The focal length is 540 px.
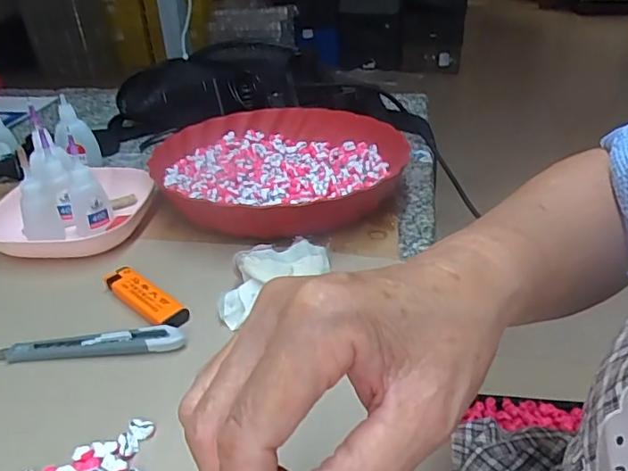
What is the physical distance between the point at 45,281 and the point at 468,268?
372 mm

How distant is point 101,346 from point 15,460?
0.083m

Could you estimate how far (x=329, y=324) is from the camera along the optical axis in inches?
6.15

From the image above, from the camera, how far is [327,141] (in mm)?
629

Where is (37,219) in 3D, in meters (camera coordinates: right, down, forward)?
(-0.240, -0.014, 0.468)

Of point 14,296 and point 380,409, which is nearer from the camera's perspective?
point 380,409

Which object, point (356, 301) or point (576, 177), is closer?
point (356, 301)

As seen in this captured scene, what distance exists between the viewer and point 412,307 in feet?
0.569

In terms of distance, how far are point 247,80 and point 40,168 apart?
0.948 feet

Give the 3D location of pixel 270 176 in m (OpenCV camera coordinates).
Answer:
(-0.046, -0.064, 0.580)

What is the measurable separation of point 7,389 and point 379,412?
0.950 feet

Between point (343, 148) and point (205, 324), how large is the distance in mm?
288

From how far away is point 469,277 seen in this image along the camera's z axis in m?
0.196

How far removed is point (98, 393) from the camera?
1.098 feet

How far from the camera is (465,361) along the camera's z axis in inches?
6.91

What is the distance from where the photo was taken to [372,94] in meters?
0.661

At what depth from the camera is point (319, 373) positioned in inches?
6.04

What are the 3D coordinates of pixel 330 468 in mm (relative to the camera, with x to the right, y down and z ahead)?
(5, 67, 156)

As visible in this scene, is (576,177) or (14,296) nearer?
(576,177)

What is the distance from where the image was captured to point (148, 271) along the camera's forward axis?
0.442 meters

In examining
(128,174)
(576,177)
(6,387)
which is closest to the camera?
(576,177)

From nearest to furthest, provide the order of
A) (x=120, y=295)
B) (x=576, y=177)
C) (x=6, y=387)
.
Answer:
1. (x=576, y=177)
2. (x=6, y=387)
3. (x=120, y=295)

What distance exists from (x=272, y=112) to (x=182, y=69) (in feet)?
0.597
